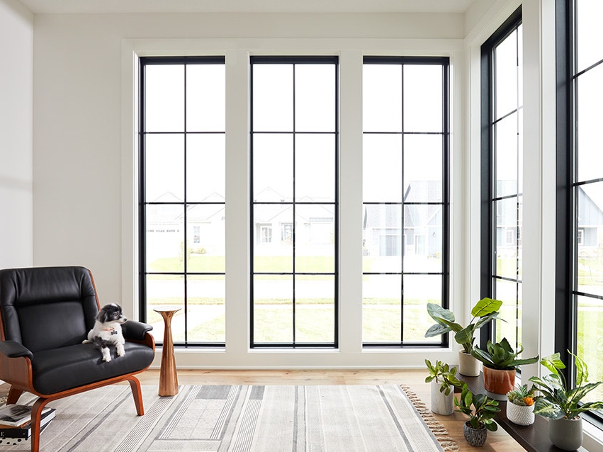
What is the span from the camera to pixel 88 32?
3741 mm

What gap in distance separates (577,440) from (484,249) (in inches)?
70.7

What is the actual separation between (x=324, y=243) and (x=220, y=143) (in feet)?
4.15

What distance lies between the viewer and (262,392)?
3.17 metres

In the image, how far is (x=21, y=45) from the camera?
359 cm

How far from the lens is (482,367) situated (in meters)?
2.64

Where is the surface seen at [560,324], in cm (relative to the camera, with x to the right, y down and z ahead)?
(150, 57, 251)

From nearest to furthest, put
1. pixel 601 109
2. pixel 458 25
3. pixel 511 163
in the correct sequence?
pixel 601 109 → pixel 511 163 → pixel 458 25

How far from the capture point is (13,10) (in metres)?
3.49

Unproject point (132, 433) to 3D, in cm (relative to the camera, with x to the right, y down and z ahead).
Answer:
(-97, 119, 252)

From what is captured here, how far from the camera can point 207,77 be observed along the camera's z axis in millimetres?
3849

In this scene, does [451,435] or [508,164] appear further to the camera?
[508,164]

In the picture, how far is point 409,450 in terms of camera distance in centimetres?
232

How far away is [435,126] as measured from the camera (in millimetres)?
3844

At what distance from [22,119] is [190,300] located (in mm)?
2029

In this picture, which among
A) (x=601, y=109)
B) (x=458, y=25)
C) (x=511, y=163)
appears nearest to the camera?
(x=601, y=109)

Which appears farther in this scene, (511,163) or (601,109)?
(511,163)

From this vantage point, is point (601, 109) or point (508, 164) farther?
point (508, 164)

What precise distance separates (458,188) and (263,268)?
1816 mm

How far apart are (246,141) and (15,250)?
6.72 ft

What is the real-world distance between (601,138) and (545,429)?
150cm

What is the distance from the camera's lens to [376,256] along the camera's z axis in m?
3.84

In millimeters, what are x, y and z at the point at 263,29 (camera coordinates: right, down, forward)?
(-323, -1665, 3709)
